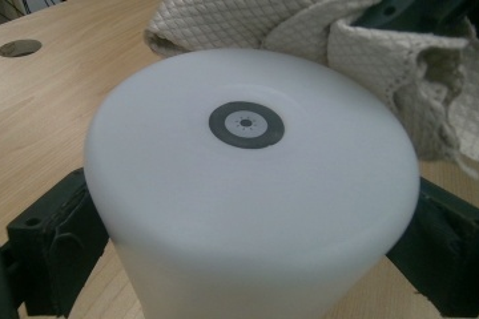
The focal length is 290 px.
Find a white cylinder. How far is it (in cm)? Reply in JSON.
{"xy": [254, 200], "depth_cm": 5.5}
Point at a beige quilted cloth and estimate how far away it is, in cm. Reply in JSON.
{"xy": [421, 69], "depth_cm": 7.7}
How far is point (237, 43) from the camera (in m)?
0.109
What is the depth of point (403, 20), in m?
0.071
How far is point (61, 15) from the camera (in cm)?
43.0
